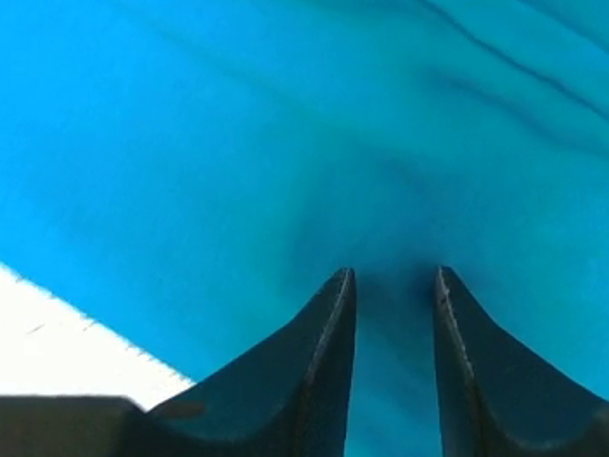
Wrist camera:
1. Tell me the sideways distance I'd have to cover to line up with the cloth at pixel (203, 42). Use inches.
1.6 to the left
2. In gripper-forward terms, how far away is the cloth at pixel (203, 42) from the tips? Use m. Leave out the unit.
0.038
